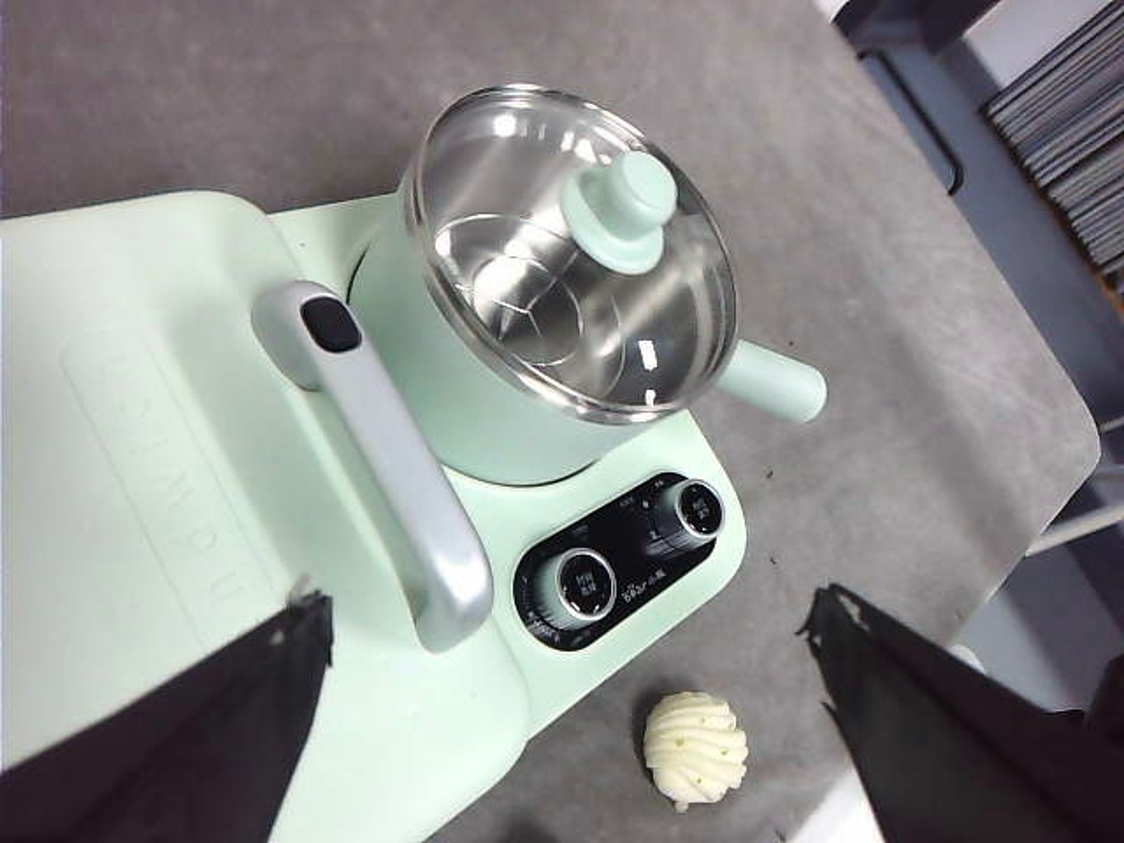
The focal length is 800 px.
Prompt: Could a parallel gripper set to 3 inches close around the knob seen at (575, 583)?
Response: yes

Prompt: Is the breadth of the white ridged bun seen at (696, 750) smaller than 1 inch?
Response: no

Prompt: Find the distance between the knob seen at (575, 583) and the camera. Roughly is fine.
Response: About 14 inches.

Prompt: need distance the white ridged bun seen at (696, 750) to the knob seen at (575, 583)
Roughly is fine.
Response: Around 5 inches, point to point.

